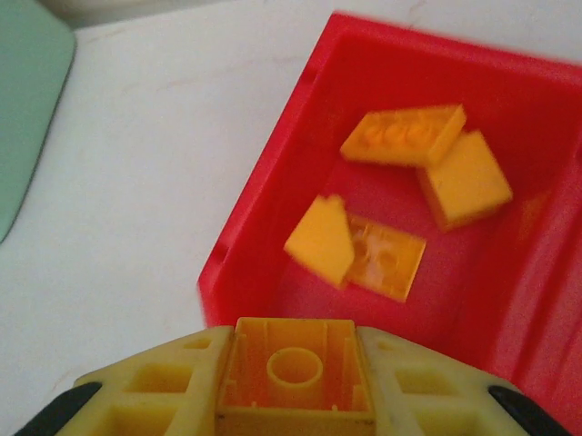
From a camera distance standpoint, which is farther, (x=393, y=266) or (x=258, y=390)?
(x=393, y=266)

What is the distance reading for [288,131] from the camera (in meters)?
0.159

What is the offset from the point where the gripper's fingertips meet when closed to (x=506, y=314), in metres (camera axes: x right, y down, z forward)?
(0.073, 0.000, 0.028)

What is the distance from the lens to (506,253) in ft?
0.484

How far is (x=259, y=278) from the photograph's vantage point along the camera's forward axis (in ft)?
0.624

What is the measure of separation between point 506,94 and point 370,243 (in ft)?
0.301

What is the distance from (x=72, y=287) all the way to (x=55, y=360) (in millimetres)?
52

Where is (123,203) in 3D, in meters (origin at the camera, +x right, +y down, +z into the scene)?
(-0.126, -0.011, 0.270)

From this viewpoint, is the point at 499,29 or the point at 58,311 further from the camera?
the point at 58,311

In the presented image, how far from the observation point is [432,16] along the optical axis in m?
0.237

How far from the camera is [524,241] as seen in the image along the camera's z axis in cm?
13.4

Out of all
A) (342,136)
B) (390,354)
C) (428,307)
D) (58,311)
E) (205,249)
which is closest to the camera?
(390,354)

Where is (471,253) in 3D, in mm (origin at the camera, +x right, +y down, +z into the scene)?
(100, 20, 195)

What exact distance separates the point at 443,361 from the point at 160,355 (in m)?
0.059

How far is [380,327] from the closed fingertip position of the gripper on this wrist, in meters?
0.120

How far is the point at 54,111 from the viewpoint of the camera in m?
0.303

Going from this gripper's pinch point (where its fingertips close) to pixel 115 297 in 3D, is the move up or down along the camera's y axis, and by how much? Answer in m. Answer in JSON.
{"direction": "down", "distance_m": 0.023}

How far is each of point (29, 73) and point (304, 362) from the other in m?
0.324

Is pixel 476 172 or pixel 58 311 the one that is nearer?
pixel 476 172

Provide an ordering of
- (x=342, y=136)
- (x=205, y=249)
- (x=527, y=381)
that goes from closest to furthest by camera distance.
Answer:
(x=527, y=381), (x=342, y=136), (x=205, y=249)

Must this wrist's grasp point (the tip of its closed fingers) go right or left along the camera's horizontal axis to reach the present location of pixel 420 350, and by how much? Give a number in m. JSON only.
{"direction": "right", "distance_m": 0.028}

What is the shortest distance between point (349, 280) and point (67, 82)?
0.302 meters

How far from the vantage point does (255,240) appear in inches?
6.67

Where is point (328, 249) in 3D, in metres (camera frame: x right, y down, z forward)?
(0.018, 0.014, 0.164)

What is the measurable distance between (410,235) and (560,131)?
0.087m

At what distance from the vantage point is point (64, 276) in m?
0.270

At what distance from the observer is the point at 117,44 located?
0.308 metres
